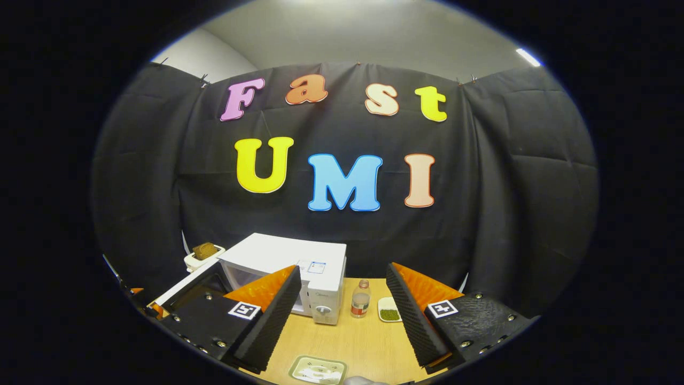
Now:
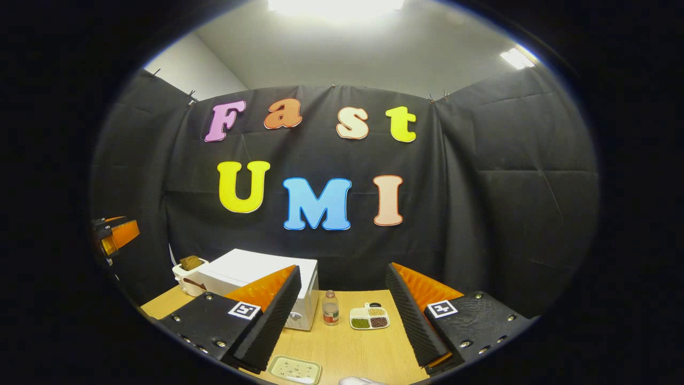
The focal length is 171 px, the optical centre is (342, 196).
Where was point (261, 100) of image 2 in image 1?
[280, 77]
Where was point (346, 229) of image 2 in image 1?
[375, 210]
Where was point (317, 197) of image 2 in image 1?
[345, 174]
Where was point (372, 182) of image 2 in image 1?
[403, 160]
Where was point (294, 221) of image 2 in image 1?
[319, 201]
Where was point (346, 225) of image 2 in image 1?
[376, 206]
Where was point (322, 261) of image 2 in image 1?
[351, 245]
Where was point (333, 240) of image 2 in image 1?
[361, 222]
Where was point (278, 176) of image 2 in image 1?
[302, 152]
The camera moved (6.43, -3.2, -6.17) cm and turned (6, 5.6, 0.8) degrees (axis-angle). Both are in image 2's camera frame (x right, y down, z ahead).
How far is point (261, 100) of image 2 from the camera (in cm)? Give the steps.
Match in image 1: (280, 77)
Lens distortion: too large to triangulate
Estimated depth ≈ 82.5 cm
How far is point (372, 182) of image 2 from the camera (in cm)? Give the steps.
Match in image 1: (403, 160)
Lens distortion: too large to triangulate
Estimated depth ≈ 87.8 cm
